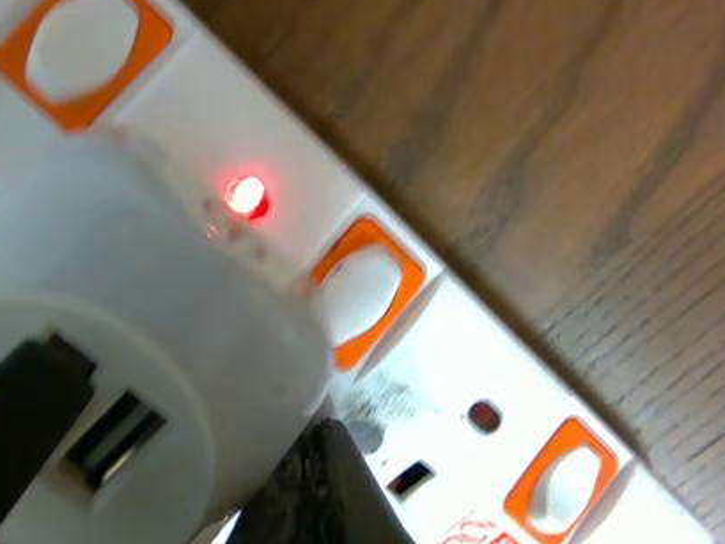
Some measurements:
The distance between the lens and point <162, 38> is 7.8cm.
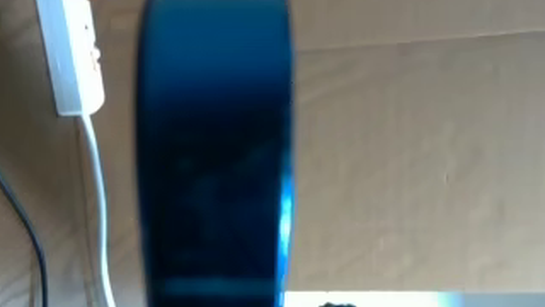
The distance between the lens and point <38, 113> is 42.5cm.
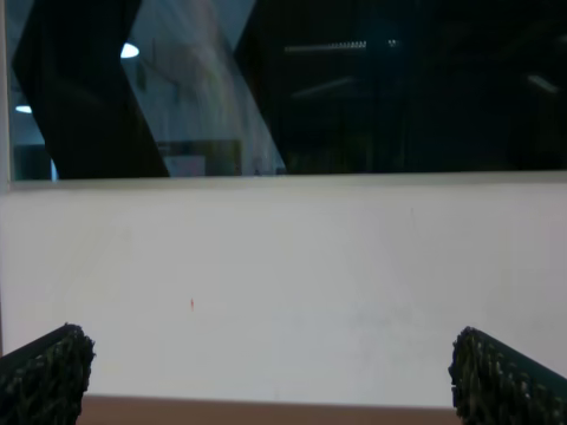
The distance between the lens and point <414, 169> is 63.4cm.
